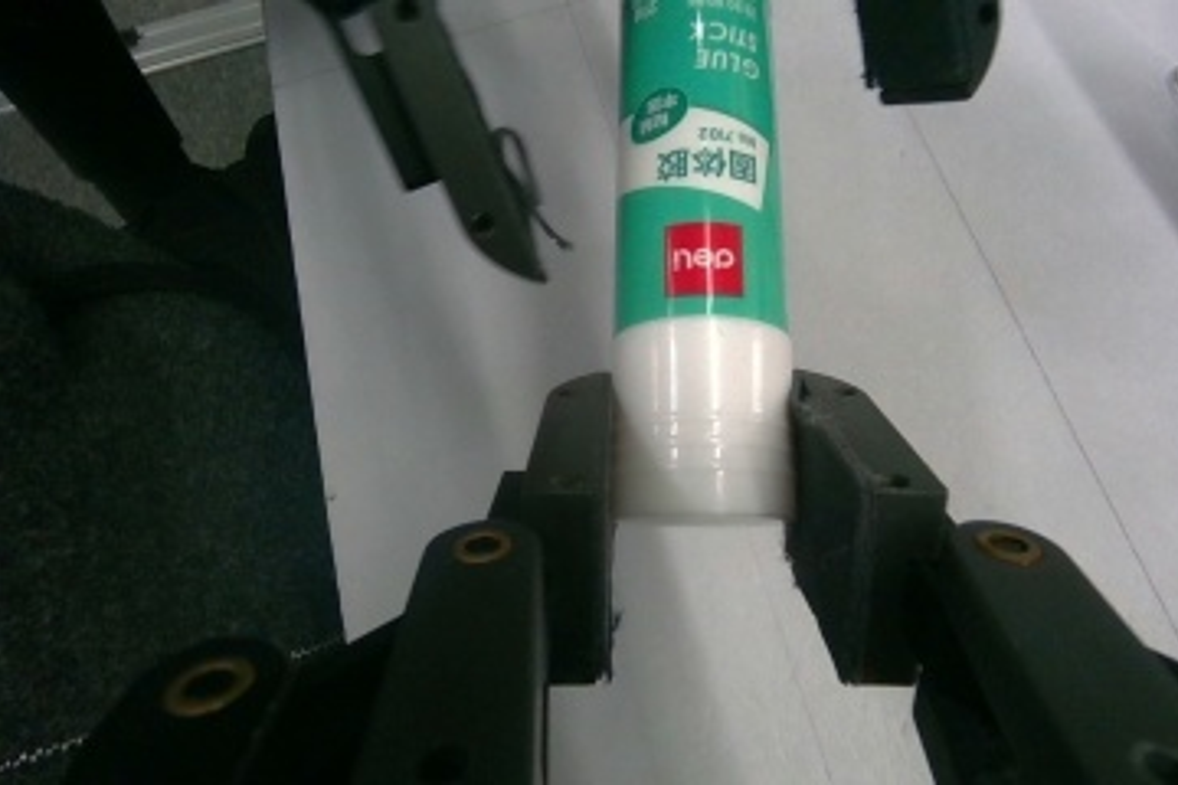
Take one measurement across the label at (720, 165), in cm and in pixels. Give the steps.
True size ≈ 2.0 cm
Edges: (620, 165), (777, 165)
Size in the image = 777 − 620 = 157 px
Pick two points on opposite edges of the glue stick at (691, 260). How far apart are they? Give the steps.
True size ≈ 1.9 cm
Edges: (620, 260), (780, 260)
Size in the image = 780 − 620 = 160 px
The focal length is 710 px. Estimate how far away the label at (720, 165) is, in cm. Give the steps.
Depth = focal length × true size ÷ size in the image = 710 × 2.0 ÷ 157 = 9.0 cm
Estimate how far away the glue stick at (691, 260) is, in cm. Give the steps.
Depth = focal length × true size ÷ size in the image = 710 × 1.9 ÷ 160 = 8.4 cm
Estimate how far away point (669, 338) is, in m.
0.08
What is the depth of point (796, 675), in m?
0.18
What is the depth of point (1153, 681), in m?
0.05
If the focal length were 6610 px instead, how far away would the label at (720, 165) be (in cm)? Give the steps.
Depth = focal length × true size ÷ size in the image = 6610 × 2.0 ÷ 157 = 84.2 cm
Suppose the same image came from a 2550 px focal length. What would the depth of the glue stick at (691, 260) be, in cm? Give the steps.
Depth = focal length × true size ÷ size in the image = 2550 × 1.9 ÷ 160 = 30.3 cm
